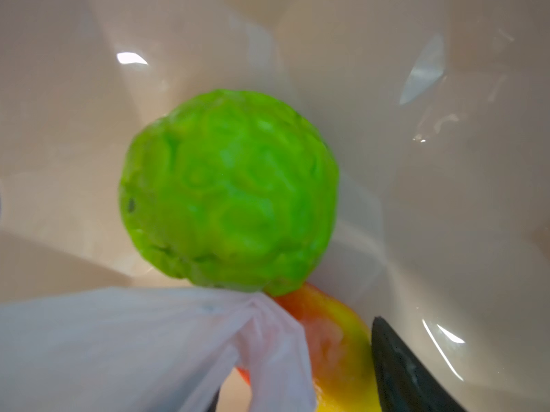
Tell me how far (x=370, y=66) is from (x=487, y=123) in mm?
42

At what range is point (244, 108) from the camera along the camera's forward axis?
6.7 cm

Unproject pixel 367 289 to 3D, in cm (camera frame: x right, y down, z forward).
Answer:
(5.0, 4.2, 11.8)

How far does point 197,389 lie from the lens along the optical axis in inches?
2.94

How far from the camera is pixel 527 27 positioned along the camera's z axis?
0.177 feet

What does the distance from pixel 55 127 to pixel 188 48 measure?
61 mm

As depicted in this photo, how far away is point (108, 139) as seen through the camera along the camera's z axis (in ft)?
0.313

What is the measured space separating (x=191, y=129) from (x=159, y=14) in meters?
0.041

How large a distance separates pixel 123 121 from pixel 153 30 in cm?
3.2

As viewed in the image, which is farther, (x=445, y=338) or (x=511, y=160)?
(x=445, y=338)

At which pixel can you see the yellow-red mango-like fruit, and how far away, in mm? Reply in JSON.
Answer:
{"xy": [338, 342], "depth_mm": 82}

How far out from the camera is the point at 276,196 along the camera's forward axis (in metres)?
0.065

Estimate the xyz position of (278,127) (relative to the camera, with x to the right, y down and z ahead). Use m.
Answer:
(0.002, -0.022, 0.067)

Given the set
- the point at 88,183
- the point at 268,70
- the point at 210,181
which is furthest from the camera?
the point at 88,183

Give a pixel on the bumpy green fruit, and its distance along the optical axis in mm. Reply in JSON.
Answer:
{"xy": [231, 189], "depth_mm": 63}

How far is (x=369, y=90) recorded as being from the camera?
80 mm

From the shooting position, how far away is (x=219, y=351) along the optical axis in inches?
3.06

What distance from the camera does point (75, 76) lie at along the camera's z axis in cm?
8.8
